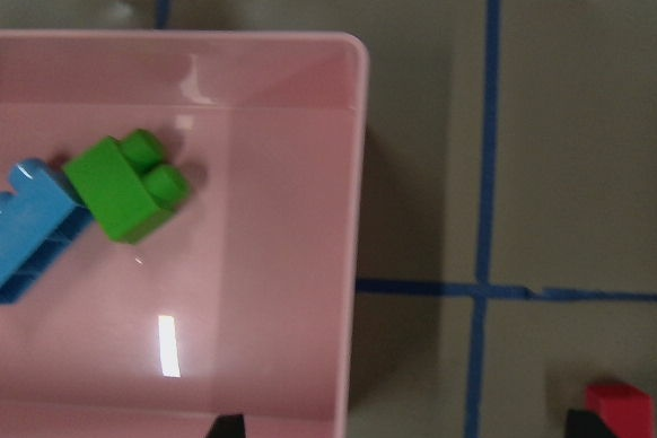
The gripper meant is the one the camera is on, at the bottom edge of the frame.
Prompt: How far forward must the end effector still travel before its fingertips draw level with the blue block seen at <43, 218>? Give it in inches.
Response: Around 7.6 inches to go.

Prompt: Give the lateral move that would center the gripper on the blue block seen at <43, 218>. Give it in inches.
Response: It's 8.9 inches to the left.

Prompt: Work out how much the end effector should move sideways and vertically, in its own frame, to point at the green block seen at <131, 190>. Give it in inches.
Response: It's 6.5 inches to the left and 2.6 inches up.

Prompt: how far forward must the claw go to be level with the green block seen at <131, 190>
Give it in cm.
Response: Close to 19.3 centimeters.

